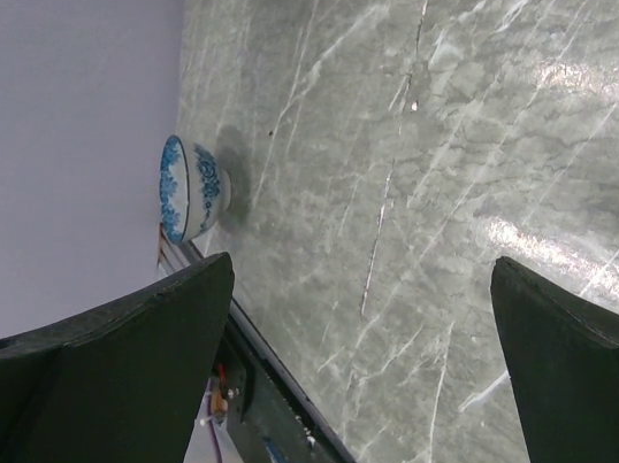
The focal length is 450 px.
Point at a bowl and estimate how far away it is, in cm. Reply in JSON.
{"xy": [193, 184], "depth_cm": 44.8}
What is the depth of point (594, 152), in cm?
18.6
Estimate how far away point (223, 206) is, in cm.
49.9
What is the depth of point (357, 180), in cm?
31.7
